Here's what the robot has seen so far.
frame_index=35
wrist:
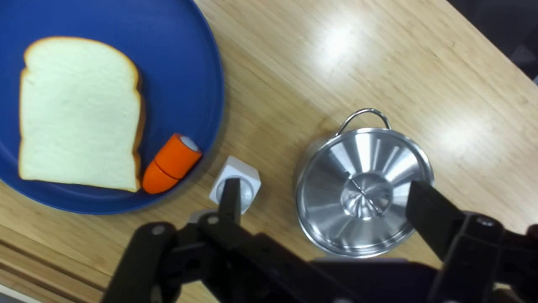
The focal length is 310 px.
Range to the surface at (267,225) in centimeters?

The z-distance from the camera to the surface at (267,225) is 34.3 cm.

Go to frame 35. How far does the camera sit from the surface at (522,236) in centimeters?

The surface at (522,236) is at a depth of 11.4 cm.

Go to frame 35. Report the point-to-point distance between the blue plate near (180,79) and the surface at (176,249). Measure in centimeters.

Straight-line distance, the blue plate near (180,79) to the surface at (176,249): 22.7 cm.

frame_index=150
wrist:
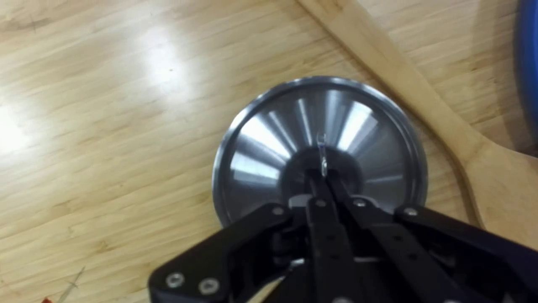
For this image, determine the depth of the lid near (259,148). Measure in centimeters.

Measured from the camera, the lid near (259,148) is 17.9 cm away.

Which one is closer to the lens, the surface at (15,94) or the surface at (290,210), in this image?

Of the surface at (15,94) and the surface at (290,210), the camera is closer to the surface at (290,210).

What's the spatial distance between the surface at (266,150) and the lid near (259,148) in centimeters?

The real-world distance between the surface at (266,150) and the lid near (259,148) is approximately 0.3 cm.

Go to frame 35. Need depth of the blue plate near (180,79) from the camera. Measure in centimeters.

Looking through the camera, the blue plate near (180,79) is about 30.1 cm away.

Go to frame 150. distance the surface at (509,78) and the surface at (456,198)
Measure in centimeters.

The estimated distance from the surface at (456,198) to the surface at (509,78) is 7.7 cm.

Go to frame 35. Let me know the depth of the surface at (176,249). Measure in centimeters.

The camera is separated from the surface at (176,249) by 10.8 cm.

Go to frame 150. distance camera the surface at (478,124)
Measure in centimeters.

The distance between the lens and the surface at (478,124) is 18.6 cm.

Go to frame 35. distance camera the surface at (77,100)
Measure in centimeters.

The estimated depth of the surface at (77,100) from the camera is 27.8 cm.

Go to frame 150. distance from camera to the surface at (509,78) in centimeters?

In camera coordinates, the surface at (509,78) has a depth of 18.3 cm.

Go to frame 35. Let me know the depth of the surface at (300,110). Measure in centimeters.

The z-distance from the camera to the surface at (300,110) is 31.5 cm.

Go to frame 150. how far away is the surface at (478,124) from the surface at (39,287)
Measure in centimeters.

Measured point to point, the surface at (39,287) and the surface at (478,124) are 29.4 cm apart.

